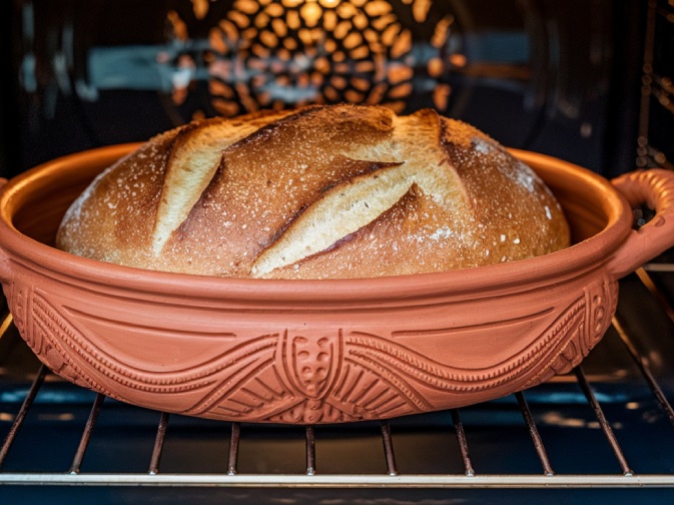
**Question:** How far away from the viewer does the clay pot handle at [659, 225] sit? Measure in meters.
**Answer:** About 0.886 meters

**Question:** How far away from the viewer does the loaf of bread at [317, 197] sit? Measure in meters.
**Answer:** About 0.864 meters

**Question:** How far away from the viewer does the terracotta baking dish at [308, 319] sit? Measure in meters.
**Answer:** About 0.796 meters

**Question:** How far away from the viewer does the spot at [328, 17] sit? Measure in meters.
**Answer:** About 1.061 meters

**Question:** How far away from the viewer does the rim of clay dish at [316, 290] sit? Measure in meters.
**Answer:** About 0.781 meters

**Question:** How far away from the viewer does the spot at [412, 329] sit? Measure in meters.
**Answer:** About 0.805 meters

